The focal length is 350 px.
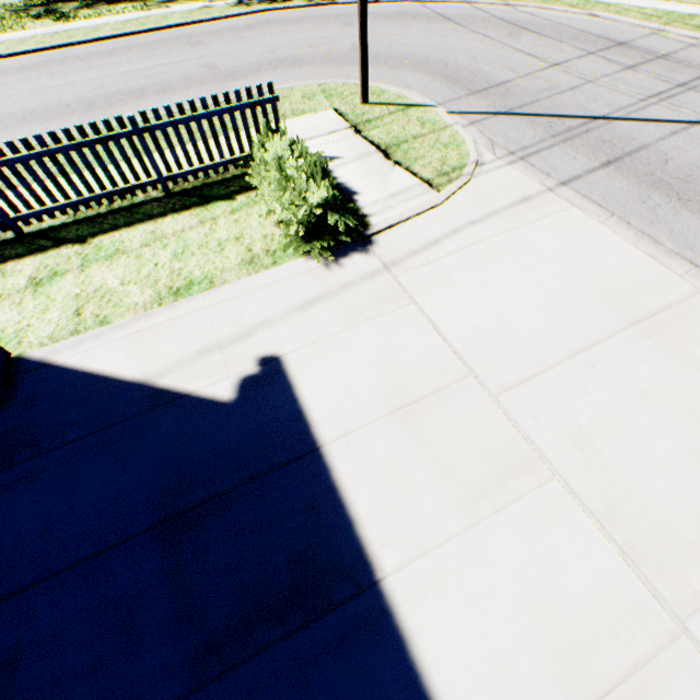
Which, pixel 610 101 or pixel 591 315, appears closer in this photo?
pixel 591 315

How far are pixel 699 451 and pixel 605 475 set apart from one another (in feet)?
3.08

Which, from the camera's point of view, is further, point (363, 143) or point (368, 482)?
point (363, 143)

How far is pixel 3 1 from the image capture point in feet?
62.3

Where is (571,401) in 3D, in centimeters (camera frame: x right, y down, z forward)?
(232, 54, 366)

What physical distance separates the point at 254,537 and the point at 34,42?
19979 mm

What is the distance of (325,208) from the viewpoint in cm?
516

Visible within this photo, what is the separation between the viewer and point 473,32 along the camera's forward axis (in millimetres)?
11391

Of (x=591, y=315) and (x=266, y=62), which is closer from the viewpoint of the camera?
(x=591, y=315)

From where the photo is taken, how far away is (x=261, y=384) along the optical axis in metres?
4.01

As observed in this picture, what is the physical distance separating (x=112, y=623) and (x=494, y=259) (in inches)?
223

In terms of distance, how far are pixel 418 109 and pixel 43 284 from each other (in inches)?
316

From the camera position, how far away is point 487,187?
6.03 meters

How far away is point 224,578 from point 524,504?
8.76ft

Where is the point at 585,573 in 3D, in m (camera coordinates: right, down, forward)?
(1.90, 1.80, 2.82)

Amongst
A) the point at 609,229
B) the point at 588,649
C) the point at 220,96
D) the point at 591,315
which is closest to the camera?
the point at 588,649

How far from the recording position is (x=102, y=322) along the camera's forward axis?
4.71 m

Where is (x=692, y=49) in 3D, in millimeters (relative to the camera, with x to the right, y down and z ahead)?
(9345, -8183, 9539)

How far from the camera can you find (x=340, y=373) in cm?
404

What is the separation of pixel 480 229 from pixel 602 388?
9.43ft

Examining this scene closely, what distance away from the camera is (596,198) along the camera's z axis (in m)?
5.71

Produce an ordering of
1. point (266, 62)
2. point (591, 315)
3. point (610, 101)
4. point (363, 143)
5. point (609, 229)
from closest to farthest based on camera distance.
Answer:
point (591, 315) < point (609, 229) < point (363, 143) < point (610, 101) < point (266, 62)

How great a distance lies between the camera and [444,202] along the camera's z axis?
229 inches
